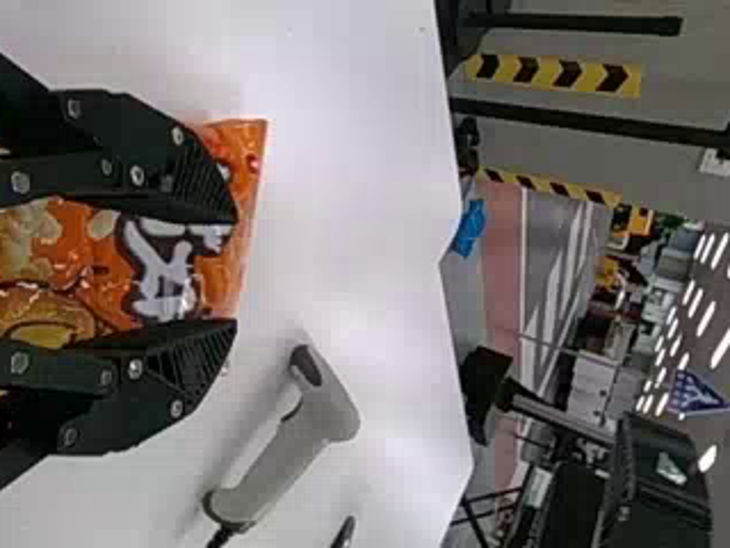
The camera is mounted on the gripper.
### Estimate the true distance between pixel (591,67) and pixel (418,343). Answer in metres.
The estimated distance from pixel (418,343) to pixel (591,67) is 1.86 m.

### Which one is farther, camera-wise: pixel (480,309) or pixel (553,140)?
From the camera's viewpoint, the farther of pixel (480,309) and pixel (553,140) is pixel (480,309).

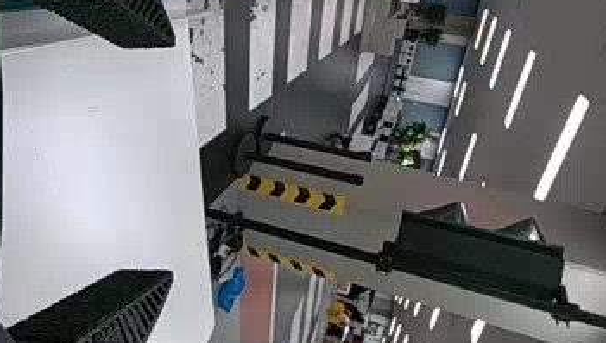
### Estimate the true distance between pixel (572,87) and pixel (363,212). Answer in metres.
The estimated distance from pixel (363,212) to pixel (572,87) is 3.03 m.

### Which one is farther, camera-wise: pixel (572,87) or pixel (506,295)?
From the camera's viewpoint, the farther of pixel (572,87) and pixel (506,295) is pixel (572,87).

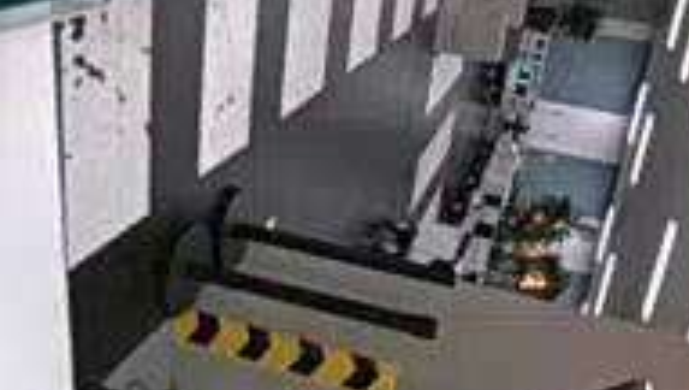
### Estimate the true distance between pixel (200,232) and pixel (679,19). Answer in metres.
The estimated distance from pixel (679,19) to pixel (200,232) is 10.78 m.

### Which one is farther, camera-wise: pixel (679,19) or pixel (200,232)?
From the camera's viewpoint, the farther of pixel (679,19) and pixel (200,232) is pixel (679,19).

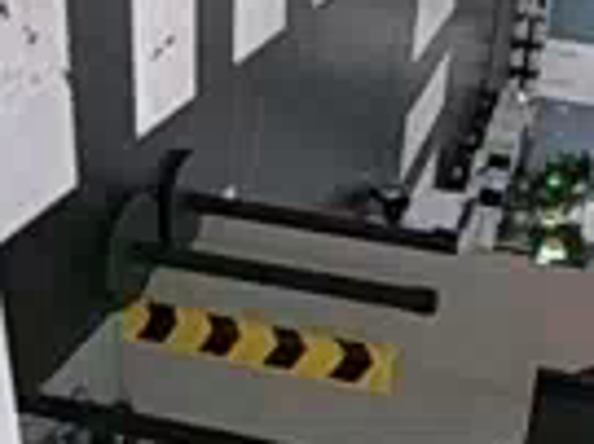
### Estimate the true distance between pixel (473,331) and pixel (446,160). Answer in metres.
The estimated distance from pixel (446,160) to pixel (473,331) is 7.50 m.

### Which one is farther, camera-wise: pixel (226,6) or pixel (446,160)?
From the camera's viewpoint, the farther of pixel (226,6) and pixel (446,160) is pixel (446,160).

